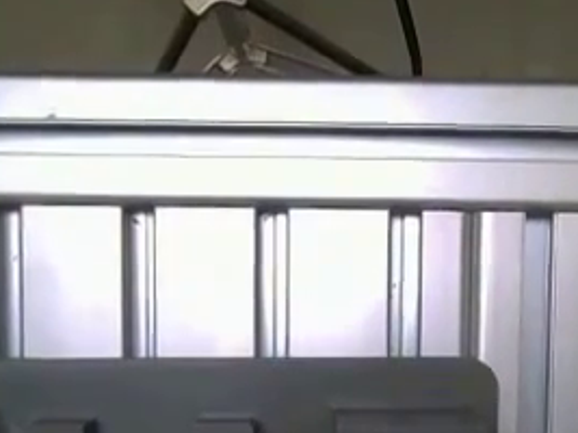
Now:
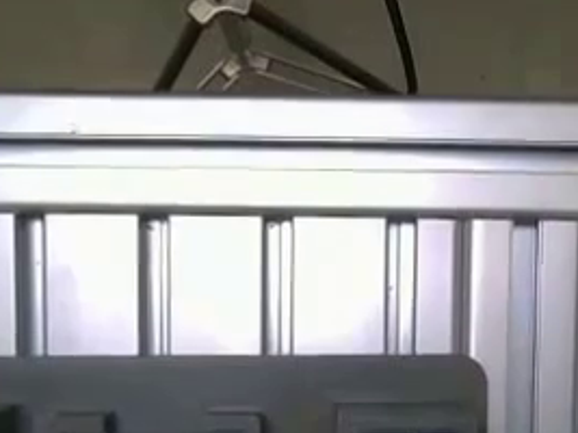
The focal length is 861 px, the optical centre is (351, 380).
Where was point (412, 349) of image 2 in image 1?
[416, 352]
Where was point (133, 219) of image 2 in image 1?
[116, 211]
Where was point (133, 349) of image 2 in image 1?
[116, 351]
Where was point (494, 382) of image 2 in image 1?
[505, 386]
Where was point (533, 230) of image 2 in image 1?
[547, 223]
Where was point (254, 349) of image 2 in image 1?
[247, 351]
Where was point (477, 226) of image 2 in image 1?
[486, 219]
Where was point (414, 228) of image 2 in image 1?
[419, 221]
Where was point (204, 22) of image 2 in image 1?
[200, 14]
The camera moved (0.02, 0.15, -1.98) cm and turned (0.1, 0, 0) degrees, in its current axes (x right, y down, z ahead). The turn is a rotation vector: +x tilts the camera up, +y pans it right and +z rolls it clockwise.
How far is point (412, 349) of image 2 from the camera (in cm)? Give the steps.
In image 1: (416, 352)
Lens distortion: small
Corrected for the turn = (416, 352) rotated by (-0.1, 0, 0) degrees = (416, 354)
Shift in y = 354 - 349 = 5 px, too small to triangulate
Estimated depth ≈ 27.5 cm
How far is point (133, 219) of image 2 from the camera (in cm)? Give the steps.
In image 1: (116, 211)
Lens distortion: small
Corrected for the turn = (116, 211) rotated by (-0.1, 0, 0) degrees = (116, 213)
Shift in x = 116 - 133 = -17 px
Pixels from centre = 116 - 351 = -235 px
Depth = (focal length * move right - pixels from centre * move ahead) / shift = (861 * 0.02 - (-235) * (-1.98)) / (-17) = (17.22 - 465.3) / (-17) = -448.08 / (-17) = 26.4 cm
